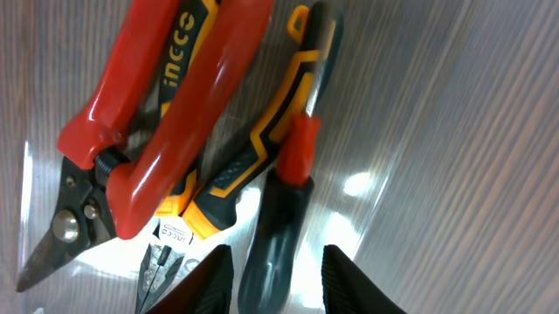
Is this statement true or false: the screwdriver @ (290, 183) is not to the right of the red handle @ (142, 180)?

False.

Turn the picture a quarter turn clockwise: would the screwdriver @ (290, 183) be above or below the red handle @ (142, 180)?

Below.

